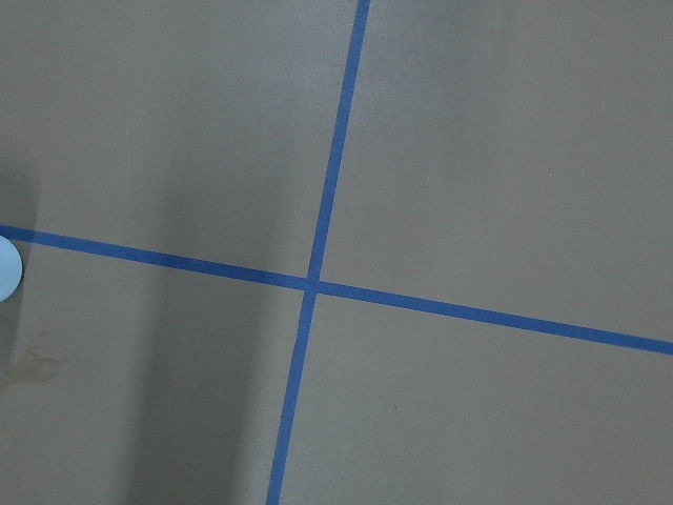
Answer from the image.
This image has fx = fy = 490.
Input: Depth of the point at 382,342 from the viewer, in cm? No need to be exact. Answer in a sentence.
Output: Seen from the camera, the point at 382,342 lies at a depth of 39 centimeters.
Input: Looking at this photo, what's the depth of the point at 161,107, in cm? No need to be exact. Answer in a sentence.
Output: The z-distance from the camera to the point at 161,107 is 39 centimeters.
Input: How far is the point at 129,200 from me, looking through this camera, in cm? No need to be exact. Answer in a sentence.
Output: The distance between the lens and the point at 129,200 is 39 centimeters.
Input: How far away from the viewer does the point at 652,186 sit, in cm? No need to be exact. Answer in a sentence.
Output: The point at 652,186 is at a depth of 41 centimeters.
